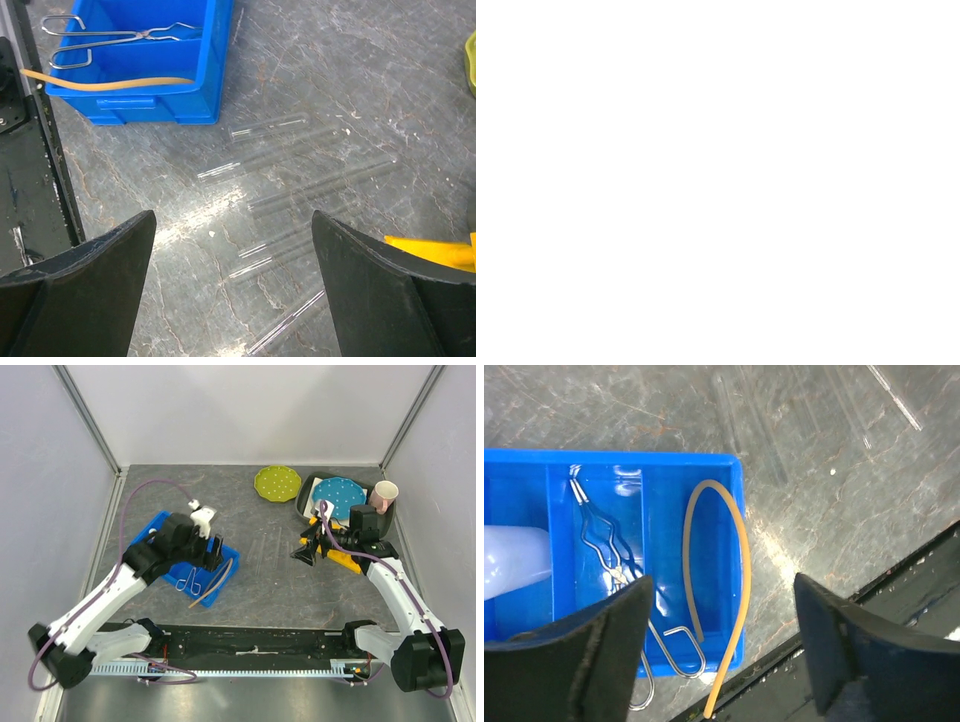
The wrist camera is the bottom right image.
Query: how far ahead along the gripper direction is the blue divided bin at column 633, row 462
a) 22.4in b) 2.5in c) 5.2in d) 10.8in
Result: c)
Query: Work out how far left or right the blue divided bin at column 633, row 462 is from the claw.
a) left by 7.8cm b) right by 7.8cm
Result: a)
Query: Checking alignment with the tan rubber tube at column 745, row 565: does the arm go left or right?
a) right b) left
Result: a)
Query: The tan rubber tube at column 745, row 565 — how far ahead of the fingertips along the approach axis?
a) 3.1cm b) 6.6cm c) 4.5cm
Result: b)
